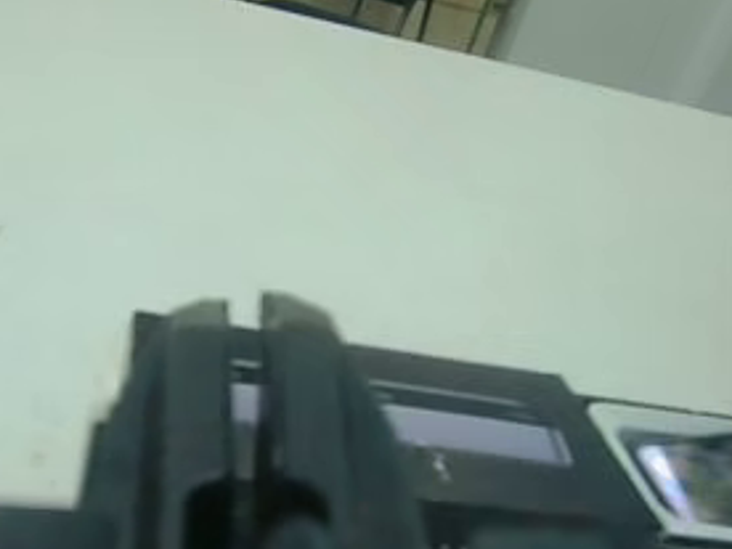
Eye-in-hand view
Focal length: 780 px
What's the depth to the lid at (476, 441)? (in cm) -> about 16 cm
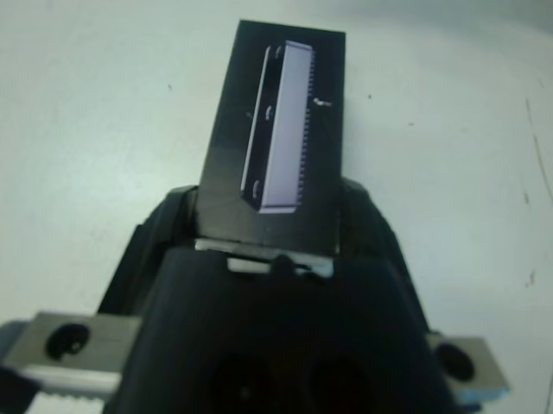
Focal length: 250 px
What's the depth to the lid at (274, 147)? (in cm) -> about 10 cm
